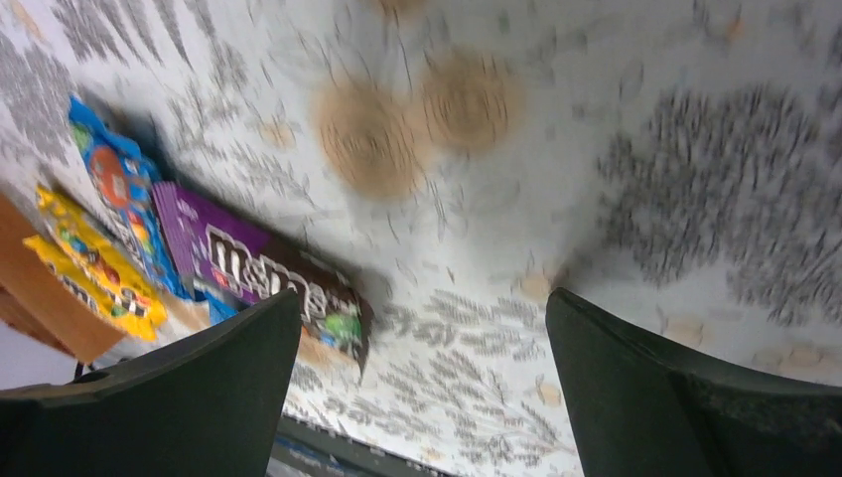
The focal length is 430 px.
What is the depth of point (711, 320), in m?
0.127
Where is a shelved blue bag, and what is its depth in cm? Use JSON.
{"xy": [124, 173], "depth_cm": 20.5}
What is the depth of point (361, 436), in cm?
32.5
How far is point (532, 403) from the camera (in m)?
0.196
